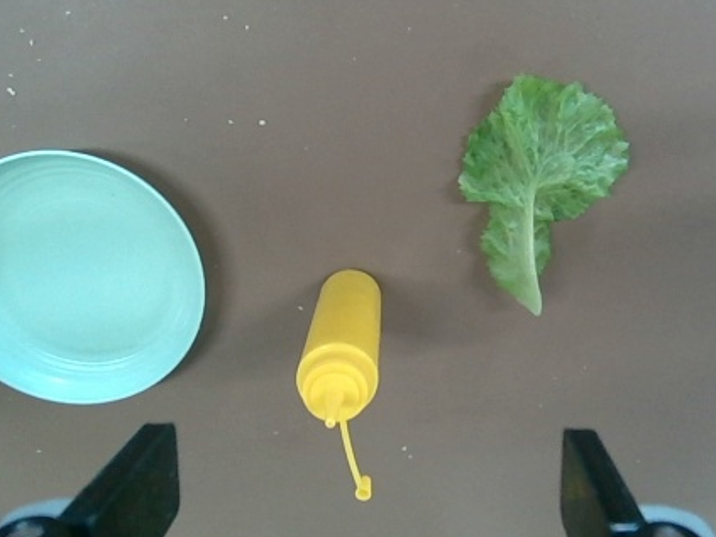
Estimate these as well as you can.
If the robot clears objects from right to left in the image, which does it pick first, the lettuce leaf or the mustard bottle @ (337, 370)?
The lettuce leaf.
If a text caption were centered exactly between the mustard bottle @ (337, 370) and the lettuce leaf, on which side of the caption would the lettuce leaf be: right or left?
Right.
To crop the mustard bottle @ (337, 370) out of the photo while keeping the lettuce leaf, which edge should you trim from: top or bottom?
Bottom.
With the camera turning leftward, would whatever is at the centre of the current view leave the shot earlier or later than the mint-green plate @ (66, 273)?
Earlier.
